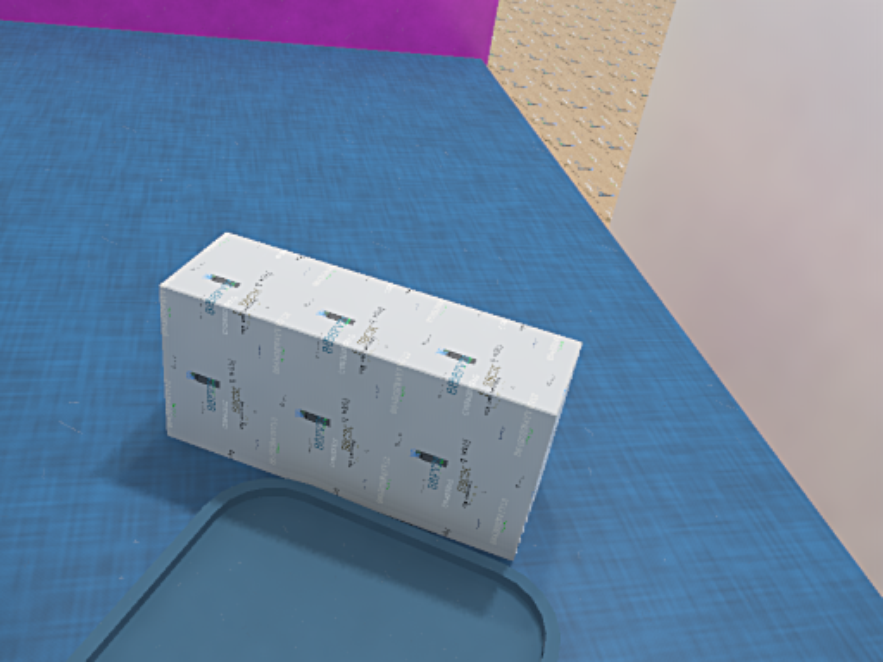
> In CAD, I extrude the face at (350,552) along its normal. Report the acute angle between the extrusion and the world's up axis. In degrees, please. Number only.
0
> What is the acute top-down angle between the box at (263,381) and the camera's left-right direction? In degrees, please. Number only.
19
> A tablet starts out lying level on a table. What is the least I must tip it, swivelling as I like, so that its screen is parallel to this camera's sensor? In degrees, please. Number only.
55
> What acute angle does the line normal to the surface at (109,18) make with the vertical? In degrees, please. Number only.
90
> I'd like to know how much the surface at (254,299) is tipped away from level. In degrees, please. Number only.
0
